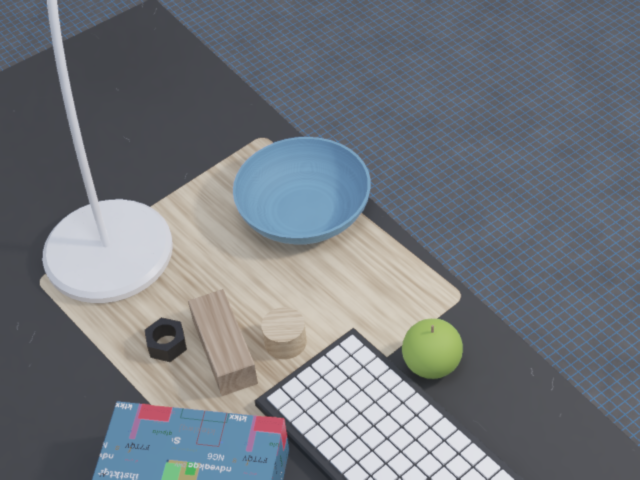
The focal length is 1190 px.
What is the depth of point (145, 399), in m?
1.195
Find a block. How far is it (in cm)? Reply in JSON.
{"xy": [223, 342], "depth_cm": 119.0}
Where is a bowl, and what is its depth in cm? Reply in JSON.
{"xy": [301, 190], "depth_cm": 136.1}
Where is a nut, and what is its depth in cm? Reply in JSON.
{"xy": [162, 331], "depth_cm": 123.7}
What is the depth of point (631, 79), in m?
2.414
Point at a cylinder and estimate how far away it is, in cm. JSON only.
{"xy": [284, 333], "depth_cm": 119.9}
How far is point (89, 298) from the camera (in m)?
1.268
